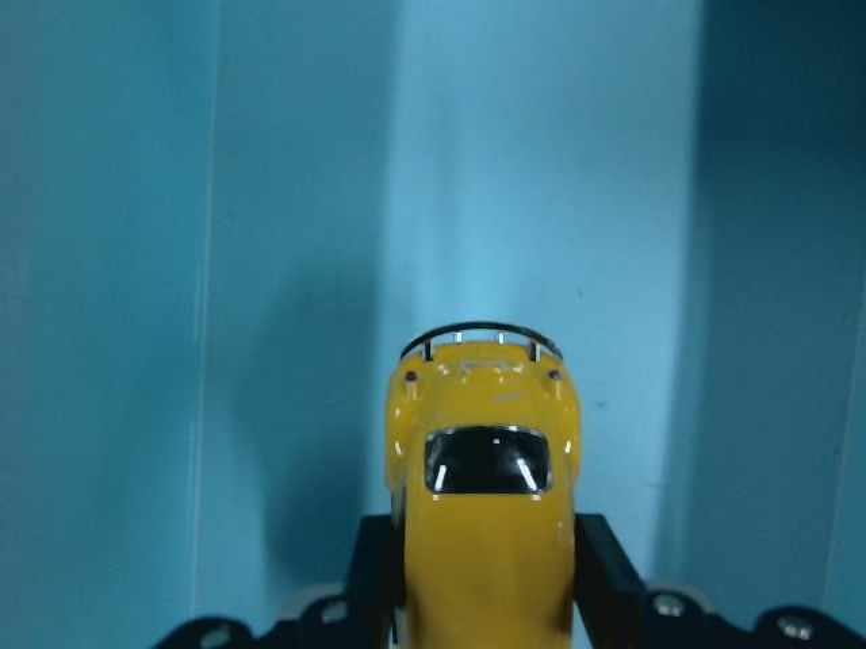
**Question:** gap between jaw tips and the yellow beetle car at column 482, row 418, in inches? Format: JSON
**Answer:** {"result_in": 1.8}

